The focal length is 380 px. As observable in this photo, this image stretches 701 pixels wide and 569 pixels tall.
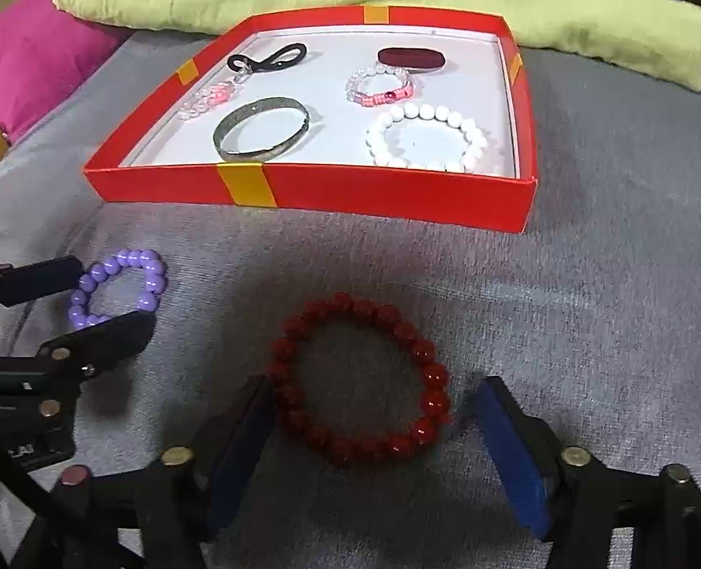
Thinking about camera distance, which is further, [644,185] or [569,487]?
[644,185]

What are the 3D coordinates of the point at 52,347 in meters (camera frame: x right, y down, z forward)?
(-0.104, 0.022, 0.100)

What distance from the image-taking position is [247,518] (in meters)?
0.106

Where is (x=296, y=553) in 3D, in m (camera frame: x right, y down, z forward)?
(-0.019, 0.087, 0.098)

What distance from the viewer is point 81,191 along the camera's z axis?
231 mm

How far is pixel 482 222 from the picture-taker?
0.156 meters

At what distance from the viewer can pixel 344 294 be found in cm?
14.4

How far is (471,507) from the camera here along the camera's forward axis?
100 mm

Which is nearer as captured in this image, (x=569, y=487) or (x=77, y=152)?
(x=569, y=487)

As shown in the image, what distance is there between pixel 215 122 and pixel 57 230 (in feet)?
0.462

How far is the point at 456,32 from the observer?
0.956ft

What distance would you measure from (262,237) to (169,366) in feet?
0.236

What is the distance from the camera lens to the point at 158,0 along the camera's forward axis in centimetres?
31.8

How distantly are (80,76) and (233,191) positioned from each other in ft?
1.641

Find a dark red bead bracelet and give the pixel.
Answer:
(362, 395)

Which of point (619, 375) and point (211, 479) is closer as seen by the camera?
point (211, 479)

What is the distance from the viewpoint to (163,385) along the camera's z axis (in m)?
0.135

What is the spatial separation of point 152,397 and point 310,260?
8.9 centimetres
